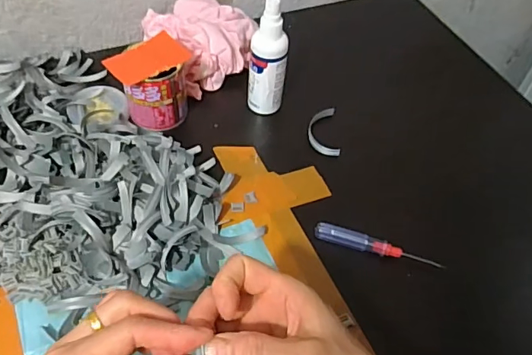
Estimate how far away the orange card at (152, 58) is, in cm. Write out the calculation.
Opposite edges: (113, 77), (182, 44)
Actual size parallel to the image plane: about 7.8 cm
Size in pixels = sqrt((182 - 113)^2 + (77 - 44)^2) = 76 px
Focal length: about 470 px
Distance = focal length * actual size / size in pixels = 470 * 7.8 / 76 = 48.2 cm
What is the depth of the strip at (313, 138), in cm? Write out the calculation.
Opposite edges: (325, 108), (331, 158)
Actual size parallel to the image plane: about 5.7 cm
Size in pixels = sqrt((331 - 325)^2 + (158 - 108)^2) = 50 px
Distance = focal length * actual size / size in pixels = 470 * 5.7 / 50 = 53.6 cm
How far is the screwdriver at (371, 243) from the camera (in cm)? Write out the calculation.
Opposite edges: (313, 230), (444, 268)
Actual size parallel to the image plane: about 12.9 cm
Size in pixels = sqrt((444 - 313)^2 + (268 - 230)^2) = 136 px
Distance = focal length * actual size / size in pixels = 470 * 12.9 / 136 = 44.6 cm
